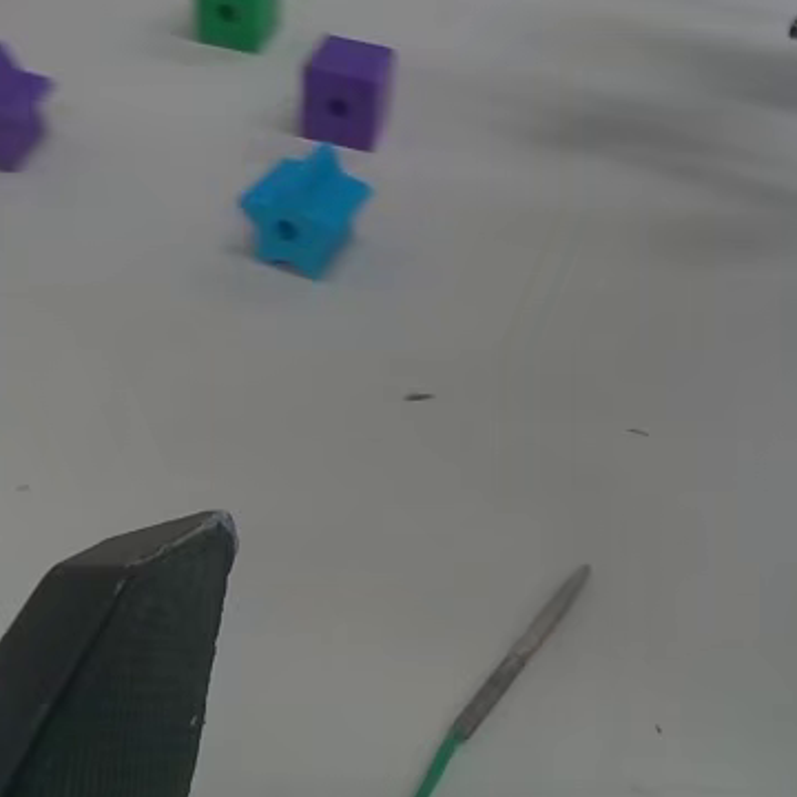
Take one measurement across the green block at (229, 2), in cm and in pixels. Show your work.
True size ≈ 3.4 cm
Endpoints: (195, 2), (277, 2)
Apparent size = 277 - 195 = 82 px
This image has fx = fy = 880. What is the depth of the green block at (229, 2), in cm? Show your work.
Distance from the camera = focal length × true size / apparent size = 880 × 3.4 / 82 = 36.5 cm
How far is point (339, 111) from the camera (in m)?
0.32
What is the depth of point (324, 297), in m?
0.27
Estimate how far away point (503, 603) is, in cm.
20.2
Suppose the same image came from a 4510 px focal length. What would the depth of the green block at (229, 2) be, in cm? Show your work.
Distance from the camera = focal length × true size / apparent size = 4510 × 3.4 / 82 = 187.0 cm
